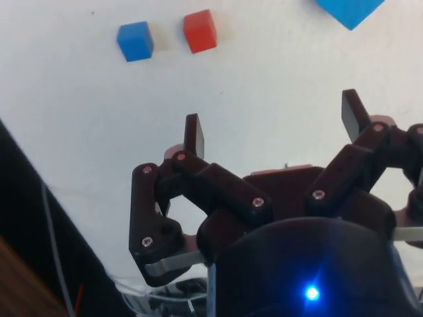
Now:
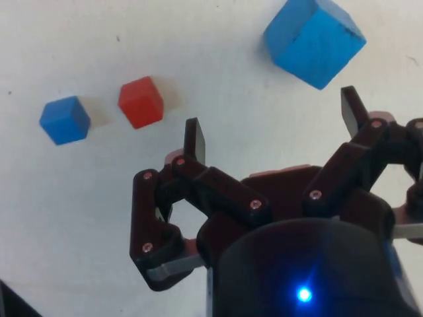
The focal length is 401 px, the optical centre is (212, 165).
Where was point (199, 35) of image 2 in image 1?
out of view
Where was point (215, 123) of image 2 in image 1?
[255, 58]
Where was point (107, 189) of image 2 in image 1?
[156, 111]
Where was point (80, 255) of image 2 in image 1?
[122, 170]
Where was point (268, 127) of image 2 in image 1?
[300, 66]
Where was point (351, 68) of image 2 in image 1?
[376, 19]
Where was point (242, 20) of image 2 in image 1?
out of view
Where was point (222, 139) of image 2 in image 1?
[259, 74]
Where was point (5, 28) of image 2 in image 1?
out of view
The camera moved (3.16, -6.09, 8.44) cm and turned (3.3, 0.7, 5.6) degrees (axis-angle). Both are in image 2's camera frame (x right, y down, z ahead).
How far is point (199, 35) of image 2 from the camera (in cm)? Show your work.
Match in image 1: out of view, so can't triangulate
Depth ≈ 33.2 cm
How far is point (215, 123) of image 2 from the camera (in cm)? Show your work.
Match in image 1: (255, 58)
Lens distortion: small
Corrected for the turn = (255, 58) rotated by (-3.3, -0.7, -5.6) degrees = (240, 79)
Parallax in y = 79 - 123 = -44 px
Pixels from centre = 79 - 165 = -86 px
Depth = (focal length * move down - pixels from centre * move ahead) / parallax = (401 * (-6.09) - (-86) * 8.44) / (-44) = (-2442.09 - (-725.84)) / (-44) = -1716.25 / (-44) = 39.0 cm
